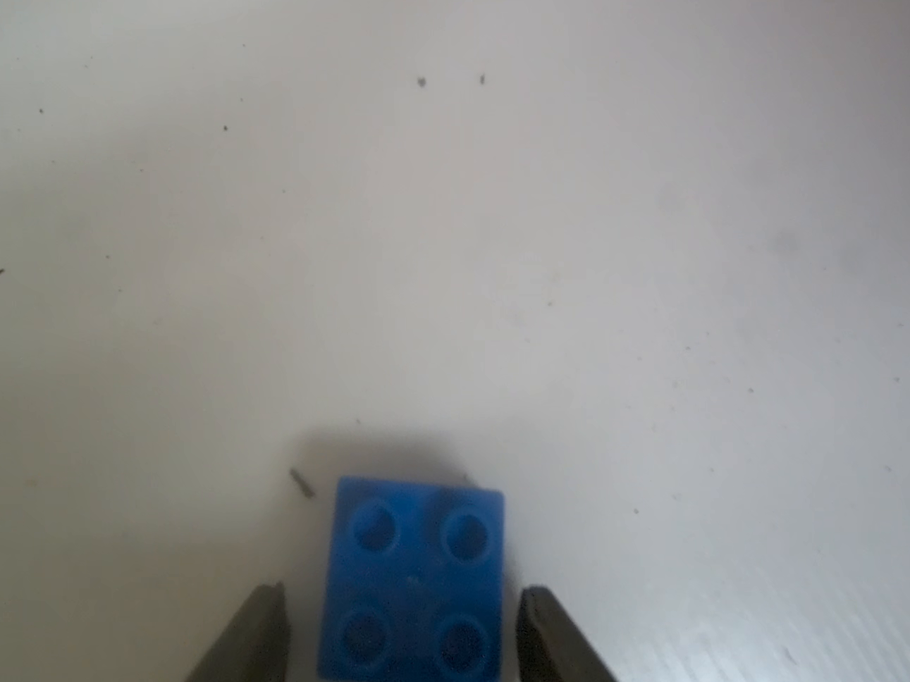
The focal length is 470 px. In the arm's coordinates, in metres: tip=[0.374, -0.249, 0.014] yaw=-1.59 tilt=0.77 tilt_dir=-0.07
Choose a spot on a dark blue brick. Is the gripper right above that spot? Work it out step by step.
Dark blue brick: pixel (417, 537)
Spot straight below the gripper: (403, 611)
Offset right in the picture: about 0.002 m
Offset up in the picture: about 0.014 m
Picture right, in the arm's axes = (cos(yaw), sin(yaw)) = (cos(-1.59), sin(-1.59)) = (-0.019, -1.000)
Picture up, in the arm's axes = (-sin(yaw), cos(yaw)) = (1.000, -0.019)
Move = offset right * picture right + offset up * picture up = 0.002 * (-0.019, -1.000) + 0.014 * (1.000, -0.019) = (0.014, -0.002) m
New position = tip + move = (0.374, -0.249) + (0.014, -0.002) = (0.388, -0.251) m
Length of the move = sqrt(0.014^2 + (-0.002)^2) = 0.014 m
Lined up (within 0.02 m)? 0.014 < 0.02, so yes
